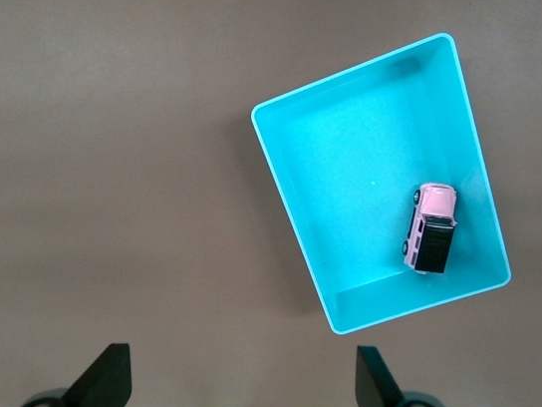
Now find how far the jeep at 430,228 is from the box at 350,183.

0.129 meters

Which lies at the greater depth: the surface at 182,260 or the jeep at 430,228?

The surface at 182,260

I want to know how far the surface at 537,286 is from the camera.

0.592 meters

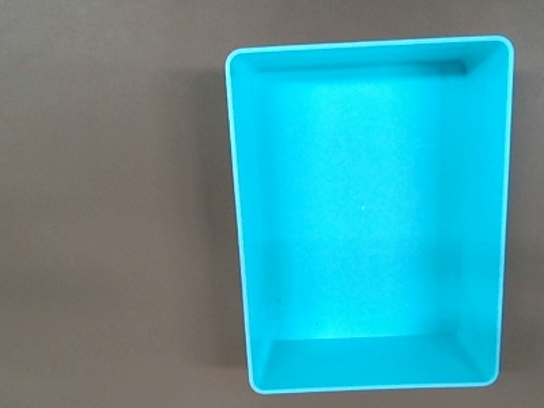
Now find how far the turquoise box at 373,216 is from the surface at 211,159.

0.185 meters

I want to know how far the turquoise box at 373,216 is from the camera.

0.568 meters

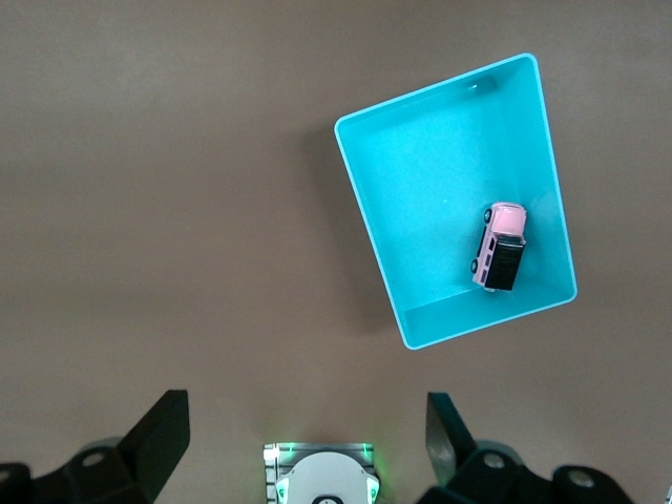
Now find how far the surface at 562,225 is from the surface at 405,163.

0.221 meters

I want to know how far the surface at 224,398 is from the camera.

0.693 meters

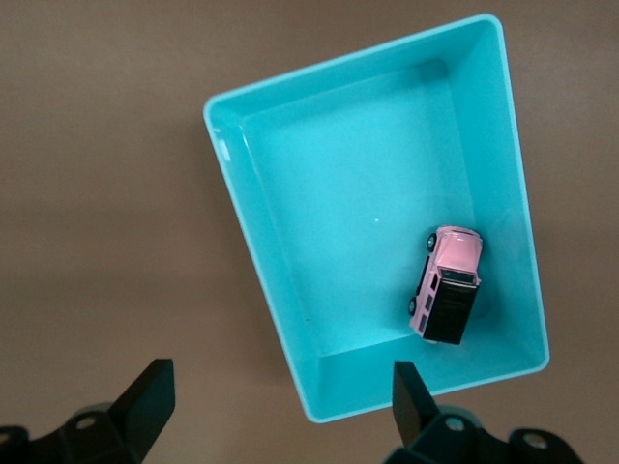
Now find how far the surface at 202,212 is from the turquoise box at 262,250.

0.111 meters

I want to know how far the turquoise box at 262,250 is from the camera.

0.353 meters

